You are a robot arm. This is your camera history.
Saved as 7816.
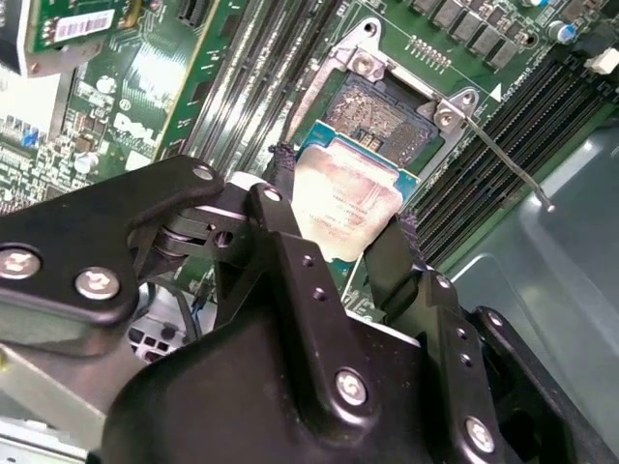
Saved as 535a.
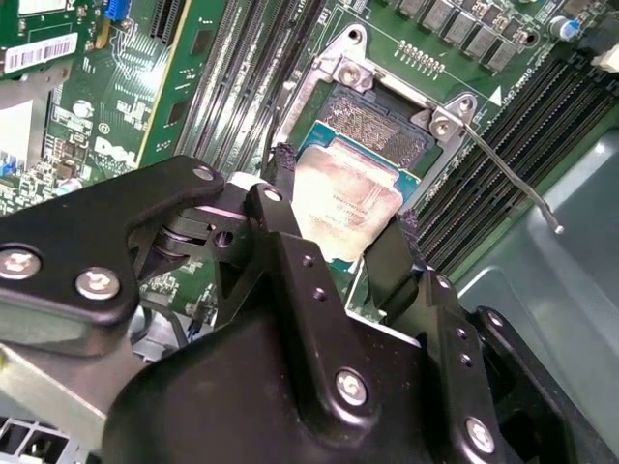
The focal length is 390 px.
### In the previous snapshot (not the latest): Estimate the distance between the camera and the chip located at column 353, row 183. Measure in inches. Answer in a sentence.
The camera depth at the chip located at column 353, row 183 is 5.5 inches.

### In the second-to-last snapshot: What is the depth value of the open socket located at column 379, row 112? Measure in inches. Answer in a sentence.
The camera is separated from the open socket located at column 379, row 112 by 7.0 inches.

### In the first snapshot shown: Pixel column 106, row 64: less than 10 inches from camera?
yes

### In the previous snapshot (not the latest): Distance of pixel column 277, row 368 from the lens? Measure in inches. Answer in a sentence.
Relative to the camera, pixel column 277, row 368 sits at a depth of 2.6 inches.

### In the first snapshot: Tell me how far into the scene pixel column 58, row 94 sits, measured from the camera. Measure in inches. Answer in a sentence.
The camera sees pixel column 58, row 94 at a depth of 7.0 inches.

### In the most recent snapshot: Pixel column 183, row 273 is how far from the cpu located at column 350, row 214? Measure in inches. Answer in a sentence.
The distance from the cpu located at column 350, row 214 to pixel column 183, row 273 is 4.9 inches.

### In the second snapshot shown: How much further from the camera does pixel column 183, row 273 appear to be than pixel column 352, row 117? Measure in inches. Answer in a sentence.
Subtracting the depth of pixel column 352, row 117 from that of pixel column 183, row 273 gives 2.4 inches.

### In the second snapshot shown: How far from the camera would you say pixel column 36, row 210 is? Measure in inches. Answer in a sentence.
Pixel column 36, row 210 has a depth from the camera of 2.7 inches.

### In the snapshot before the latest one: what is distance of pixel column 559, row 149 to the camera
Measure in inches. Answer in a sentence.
The distance from the camera to pixel column 559, row 149 is 7.4 inches.

